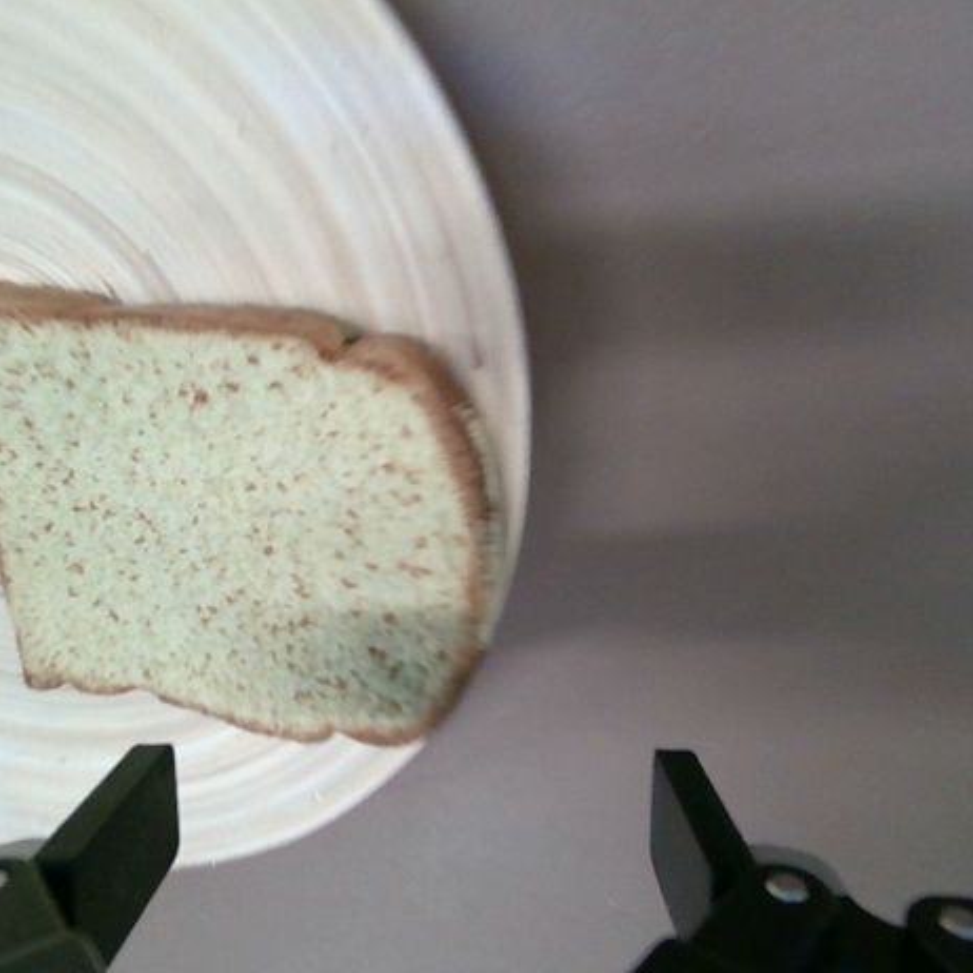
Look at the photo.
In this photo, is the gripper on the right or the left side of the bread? right
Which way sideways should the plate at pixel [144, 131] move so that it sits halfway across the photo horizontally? right
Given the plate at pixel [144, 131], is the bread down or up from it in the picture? down
